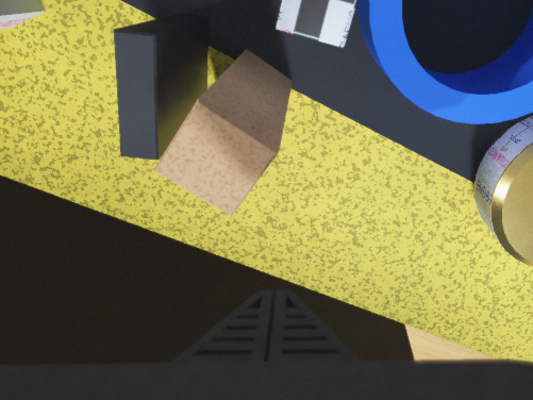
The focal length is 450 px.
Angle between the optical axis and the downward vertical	27°
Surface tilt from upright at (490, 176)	0°
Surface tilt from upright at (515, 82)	1°
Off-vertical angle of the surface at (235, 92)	0°
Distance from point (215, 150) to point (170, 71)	5 cm
